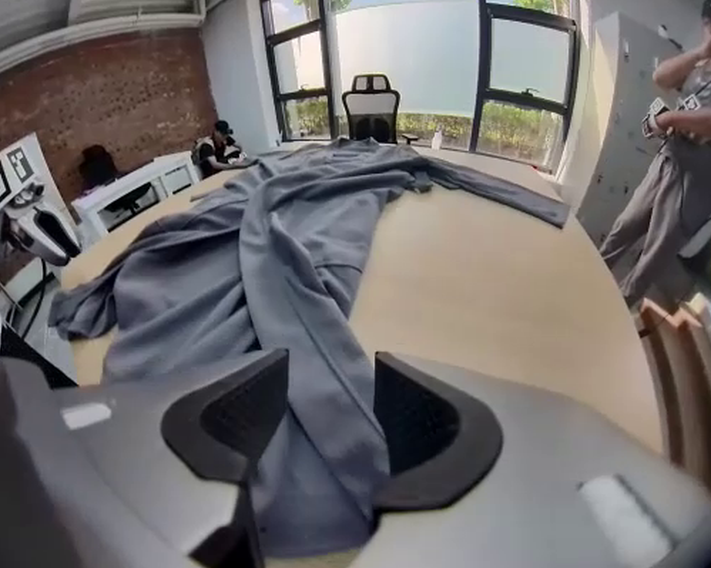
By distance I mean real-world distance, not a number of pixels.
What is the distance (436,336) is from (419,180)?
35.0 cm

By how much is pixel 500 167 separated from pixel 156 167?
5.935 ft

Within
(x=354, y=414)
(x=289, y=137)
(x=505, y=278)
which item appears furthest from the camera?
(x=289, y=137)

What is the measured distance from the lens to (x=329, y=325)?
7.07 inches

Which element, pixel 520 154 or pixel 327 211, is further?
pixel 520 154

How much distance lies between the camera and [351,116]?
1.521 meters

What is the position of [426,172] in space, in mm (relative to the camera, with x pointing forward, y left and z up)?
(442, -170, 251)

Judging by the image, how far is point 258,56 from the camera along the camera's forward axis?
5.142ft

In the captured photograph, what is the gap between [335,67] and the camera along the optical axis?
1.674 meters

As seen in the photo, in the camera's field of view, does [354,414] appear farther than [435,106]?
No

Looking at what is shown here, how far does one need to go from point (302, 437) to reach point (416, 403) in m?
0.101

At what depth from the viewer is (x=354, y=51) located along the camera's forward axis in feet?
4.917

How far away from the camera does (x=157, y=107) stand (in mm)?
1513

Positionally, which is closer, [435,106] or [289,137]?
[435,106]

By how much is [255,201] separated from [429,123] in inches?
93.32

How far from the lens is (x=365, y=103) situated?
1463 millimetres

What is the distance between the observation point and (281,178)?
1.180 feet

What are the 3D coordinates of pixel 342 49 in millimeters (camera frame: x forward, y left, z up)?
(1502, 77, 2541)

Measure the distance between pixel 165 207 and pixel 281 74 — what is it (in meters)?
2.949

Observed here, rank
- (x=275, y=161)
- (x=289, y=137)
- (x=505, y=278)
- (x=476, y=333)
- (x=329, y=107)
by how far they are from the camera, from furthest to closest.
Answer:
(x=289, y=137), (x=329, y=107), (x=275, y=161), (x=505, y=278), (x=476, y=333)

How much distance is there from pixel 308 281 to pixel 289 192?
0.734ft

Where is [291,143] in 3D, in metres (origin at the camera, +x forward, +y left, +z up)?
(2.458, 0.868, 1.930)

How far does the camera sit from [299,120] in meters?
2.325
